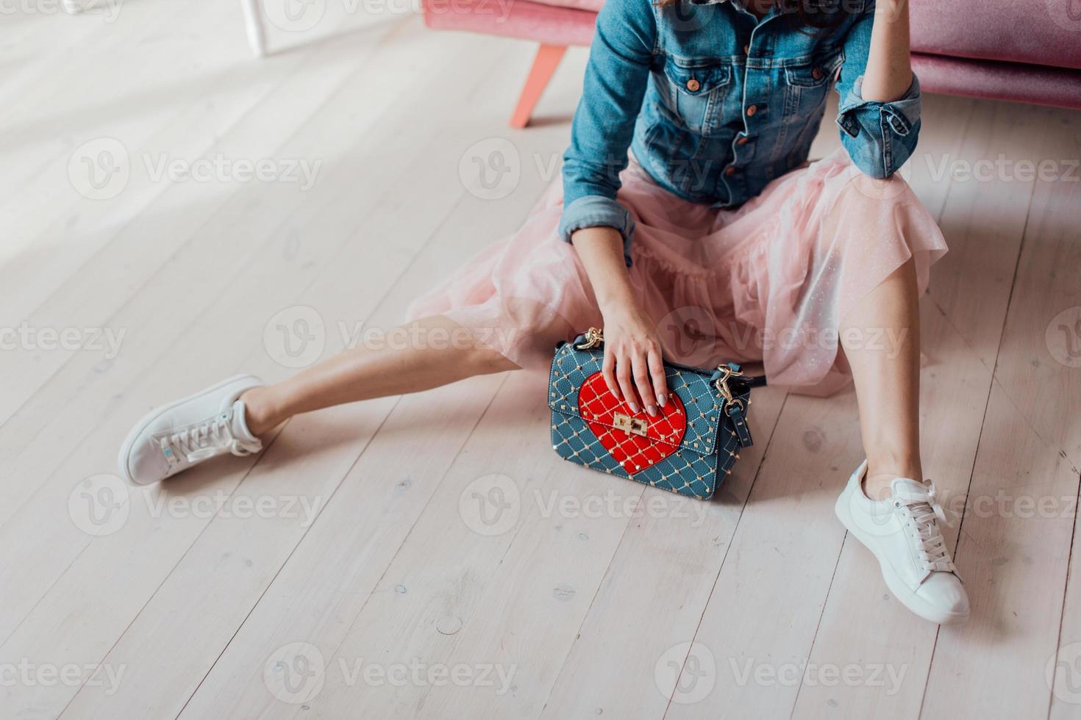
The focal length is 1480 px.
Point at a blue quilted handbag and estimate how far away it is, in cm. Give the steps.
Location: (643, 436)
Edge pixels: (548, 400), (749, 443)
Span in pixels = √((749 − 548)² + (443 − 400)²) = 206 px
True span ≈ 24.7 cm
Depth = focal length × true span ÷ span in pixels = 1480 × 24.7 ÷ 206 = 177.5 cm
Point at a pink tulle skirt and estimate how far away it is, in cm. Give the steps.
Location: (710, 271)
Edge pixels: (407, 310), (943, 245)
Span in pixels = √((943 − 407)² + (310 − 245)²) = 540 px
True span ≈ 68.4 cm
Depth = focal length × true span ÷ span in pixels = 1480 × 68.4 ÷ 540 = 187.5 cm
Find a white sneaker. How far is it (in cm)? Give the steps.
Location: (906, 544)
Edge pixels: (856, 469), (958, 622)
Span in pixels = √((958 − 856)² + (622 − 469)²) = 184 px
True span ≈ 21.3 cm
Depth = focal length × true span ÷ span in pixels = 1480 × 21.3 ÷ 184 = 171.3 cm
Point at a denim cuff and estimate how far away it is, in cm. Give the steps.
Location: (887, 110)
Edge pixels: (837, 114), (921, 105)
Span in pixels = √((921 − 837)² + (114 − 105)²) = 84 px
True span ≈ 9.9 cm
Depth = focal length × true span ÷ span in pixels = 1480 × 9.9 ÷ 84 = 174.4 cm
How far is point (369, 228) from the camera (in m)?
2.266
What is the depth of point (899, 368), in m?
1.751
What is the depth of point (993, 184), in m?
2.252
